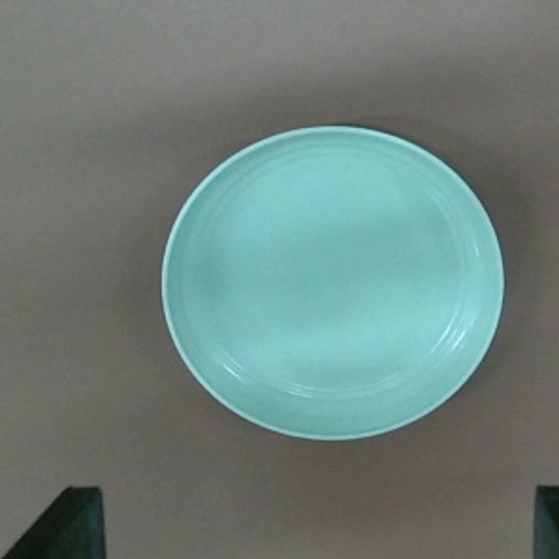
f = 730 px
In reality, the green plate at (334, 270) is eight inches wide.
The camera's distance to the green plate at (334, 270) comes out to seventeen inches.
